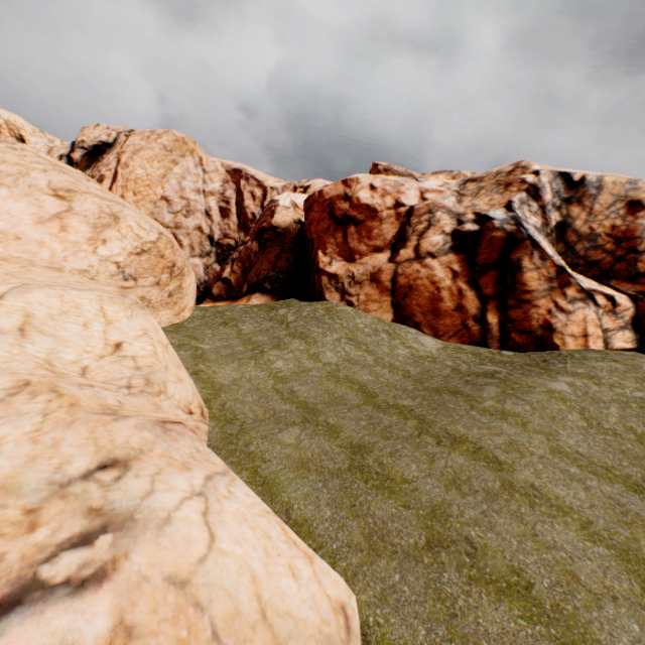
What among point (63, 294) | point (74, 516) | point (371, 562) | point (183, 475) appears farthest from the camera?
point (63, 294)

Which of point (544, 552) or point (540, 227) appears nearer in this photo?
point (544, 552)

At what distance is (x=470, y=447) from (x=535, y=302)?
1418 cm

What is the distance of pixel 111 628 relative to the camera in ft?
11.9

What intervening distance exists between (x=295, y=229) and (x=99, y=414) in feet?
98.0

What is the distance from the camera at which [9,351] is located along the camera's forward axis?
8.15 m

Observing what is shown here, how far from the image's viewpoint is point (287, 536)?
6.37 m

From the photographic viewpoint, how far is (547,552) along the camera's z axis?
7.23 m

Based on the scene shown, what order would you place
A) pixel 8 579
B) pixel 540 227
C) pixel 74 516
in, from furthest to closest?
1. pixel 540 227
2. pixel 74 516
3. pixel 8 579

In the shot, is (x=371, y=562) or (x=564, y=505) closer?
(x=371, y=562)

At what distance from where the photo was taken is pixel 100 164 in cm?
5866

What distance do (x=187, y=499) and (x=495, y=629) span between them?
592 cm

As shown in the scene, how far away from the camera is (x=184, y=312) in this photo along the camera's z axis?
77.6ft

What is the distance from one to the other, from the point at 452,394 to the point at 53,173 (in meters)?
26.4

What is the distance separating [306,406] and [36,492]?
375 inches

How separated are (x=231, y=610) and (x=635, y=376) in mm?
20189

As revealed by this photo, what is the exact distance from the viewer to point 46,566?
12.7ft

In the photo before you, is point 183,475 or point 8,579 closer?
point 8,579

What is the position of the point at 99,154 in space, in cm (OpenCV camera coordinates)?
(-4261, -3203, 6156)

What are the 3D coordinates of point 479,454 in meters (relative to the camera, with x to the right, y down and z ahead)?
(5.04, 4.23, 10.38)

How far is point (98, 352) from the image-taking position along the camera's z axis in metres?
9.66

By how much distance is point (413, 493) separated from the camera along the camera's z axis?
8820mm

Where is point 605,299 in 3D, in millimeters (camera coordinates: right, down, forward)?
(17600, -1412, 20078)
